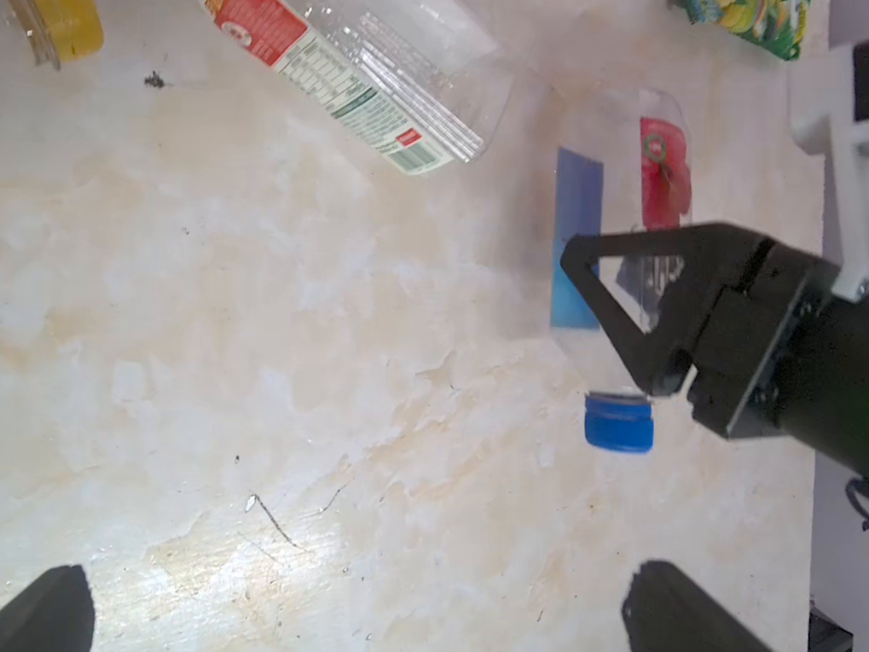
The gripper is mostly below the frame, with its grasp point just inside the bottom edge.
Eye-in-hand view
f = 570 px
* **gripper approach offset of the yellow cap @ (70, 8):** 14.3 centimetres
* **lateral move to align with the yellow cap @ (70, 8):** Left by 9.1 centimetres
* **Wrist camera up/down from the gripper's centerline toward the yellow cap @ (70, 8):** Up
